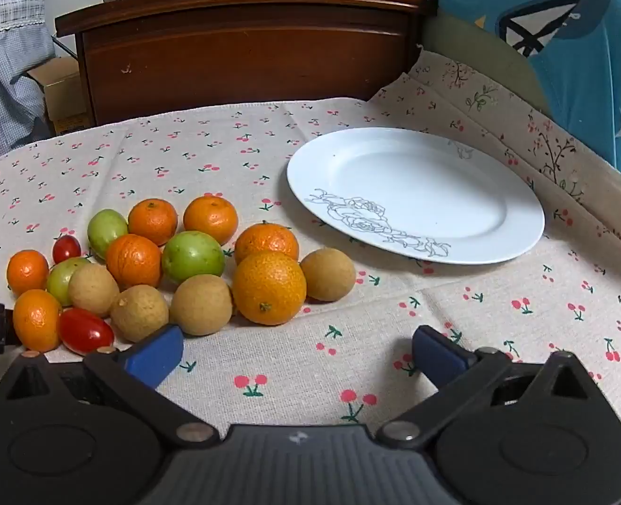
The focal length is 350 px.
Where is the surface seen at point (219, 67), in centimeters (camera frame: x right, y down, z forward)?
(-11.1, -23.0, 38.4)

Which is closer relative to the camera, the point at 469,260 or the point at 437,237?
the point at 469,260

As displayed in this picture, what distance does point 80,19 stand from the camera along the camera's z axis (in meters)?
0.29

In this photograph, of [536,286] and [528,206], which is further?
[528,206]

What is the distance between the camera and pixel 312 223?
22.7 cm

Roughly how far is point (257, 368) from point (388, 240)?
0.10 metres

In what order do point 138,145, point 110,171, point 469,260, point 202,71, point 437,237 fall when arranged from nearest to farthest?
point 469,260 < point 437,237 < point 110,171 < point 138,145 < point 202,71

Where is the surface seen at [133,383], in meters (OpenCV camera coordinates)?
(-0.041, 0.030, 0.070)

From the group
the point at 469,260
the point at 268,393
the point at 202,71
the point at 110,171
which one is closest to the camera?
the point at 268,393

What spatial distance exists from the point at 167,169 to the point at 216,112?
0.444ft

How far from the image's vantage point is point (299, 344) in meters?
0.15

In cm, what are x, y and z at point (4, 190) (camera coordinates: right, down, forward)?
(-30.9, -6.1, 25.1)

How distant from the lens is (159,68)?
1.204ft

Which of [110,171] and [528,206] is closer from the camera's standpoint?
[528,206]

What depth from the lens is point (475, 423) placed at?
0.184 ft

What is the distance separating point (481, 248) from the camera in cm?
19.3

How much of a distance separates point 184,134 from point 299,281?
25.6cm

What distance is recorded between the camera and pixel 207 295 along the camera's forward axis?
0.15 m

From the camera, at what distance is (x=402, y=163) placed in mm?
293

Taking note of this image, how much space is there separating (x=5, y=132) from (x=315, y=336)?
63.6cm

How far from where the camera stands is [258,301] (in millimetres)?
147

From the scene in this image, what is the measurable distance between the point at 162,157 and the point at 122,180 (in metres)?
0.05

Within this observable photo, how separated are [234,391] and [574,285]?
0.21m
